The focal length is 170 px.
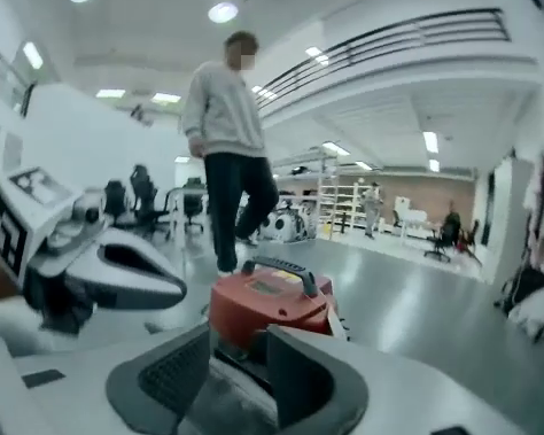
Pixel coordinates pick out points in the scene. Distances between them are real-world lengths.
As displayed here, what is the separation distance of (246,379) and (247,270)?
0.654 feet

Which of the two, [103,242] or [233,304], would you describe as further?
[233,304]

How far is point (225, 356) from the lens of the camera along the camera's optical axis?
0.553 feet

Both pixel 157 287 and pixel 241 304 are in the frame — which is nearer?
pixel 157 287

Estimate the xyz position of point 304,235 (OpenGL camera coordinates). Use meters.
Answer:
(0.565, -0.308, -2.987)

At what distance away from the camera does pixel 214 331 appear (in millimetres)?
215

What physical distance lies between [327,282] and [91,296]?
35.5 cm

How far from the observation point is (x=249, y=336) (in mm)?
186

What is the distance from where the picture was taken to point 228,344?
7.67 inches

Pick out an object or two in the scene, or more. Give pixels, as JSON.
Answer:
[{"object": "bystander", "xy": [232, 154]}]

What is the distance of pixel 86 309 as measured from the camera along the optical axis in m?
0.079

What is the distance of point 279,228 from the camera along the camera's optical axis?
2.724 meters

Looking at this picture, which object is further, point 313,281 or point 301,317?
point 313,281

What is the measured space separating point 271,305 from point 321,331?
0.255 ft

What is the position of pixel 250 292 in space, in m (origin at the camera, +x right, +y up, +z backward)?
(-0.030, -0.112, -0.243)

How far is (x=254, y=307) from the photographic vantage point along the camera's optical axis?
0.201 metres

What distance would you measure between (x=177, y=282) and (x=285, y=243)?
255.2cm

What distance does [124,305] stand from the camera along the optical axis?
0.310 ft
